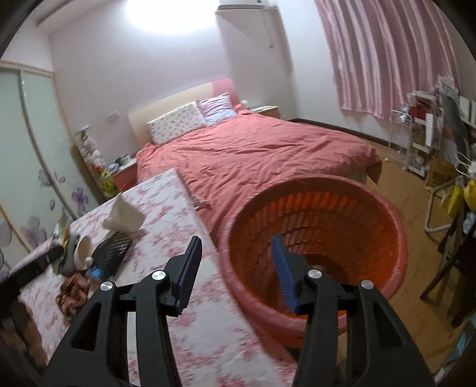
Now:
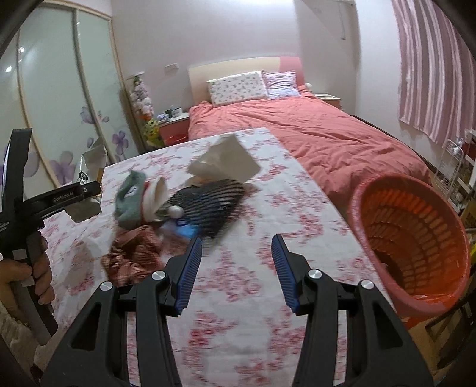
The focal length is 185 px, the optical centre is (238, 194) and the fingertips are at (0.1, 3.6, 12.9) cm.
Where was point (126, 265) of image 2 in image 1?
[66, 300]
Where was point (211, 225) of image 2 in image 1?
[111, 267]
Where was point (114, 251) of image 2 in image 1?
[62, 293]
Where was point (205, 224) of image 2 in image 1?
[107, 267]
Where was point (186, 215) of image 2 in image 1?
[96, 262]
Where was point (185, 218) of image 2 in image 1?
[96, 264]
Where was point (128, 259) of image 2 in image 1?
[68, 296]
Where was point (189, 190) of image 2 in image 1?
[103, 243]
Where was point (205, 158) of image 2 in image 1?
[111, 215]
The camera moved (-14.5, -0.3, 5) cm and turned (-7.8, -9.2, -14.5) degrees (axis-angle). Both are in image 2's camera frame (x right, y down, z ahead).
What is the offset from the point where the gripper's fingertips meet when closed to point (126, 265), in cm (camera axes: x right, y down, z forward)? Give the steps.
In image 1: (66, 300)
Lens distortion: too large to triangulate
Depth ≈ 15.5 cm
Right of the camera ≈ -11.6 cm
Down from the camera ≈ 7.4 cm
From the fingertips = (right, down, depth) - fingertips = (-11.6, 7.4, 15.5) - (0.1, 3.6, 12.9) = (-11.7, 3.8, 2.6) cm
Between the fingers? no
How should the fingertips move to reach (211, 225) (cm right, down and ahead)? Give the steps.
In image 1: (111, 267)
Lens distortion: too large to triangulate
Depth ≈ 20.5 cm
Right of the camera = (x - centre x) × depth / focal length = (211 - 238) × 20.5 / 185 = -3.0 cm
Down from the camera = (y - centre y) × depth / focal length = (225 - 194) × 20.5 / 185 = 3.4 cm
From the fingertips = (right, down, depth) - fingertips = (-3.0, 3.4, 20.5) - (0.1, 3.6, 12.9) = (-3.1, -0.2, 7.6) cm
Between the fingers? no
